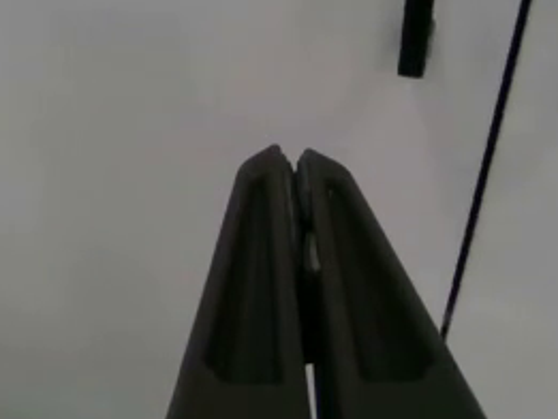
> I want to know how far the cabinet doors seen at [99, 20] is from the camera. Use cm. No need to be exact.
32 centimetres.
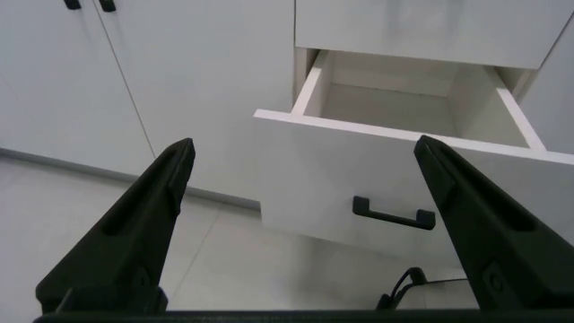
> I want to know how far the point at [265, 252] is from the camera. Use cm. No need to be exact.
79 centimetres.
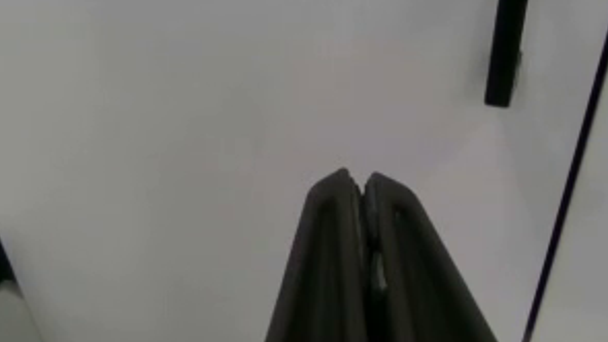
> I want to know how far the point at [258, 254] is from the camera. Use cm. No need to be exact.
40 centimetres.
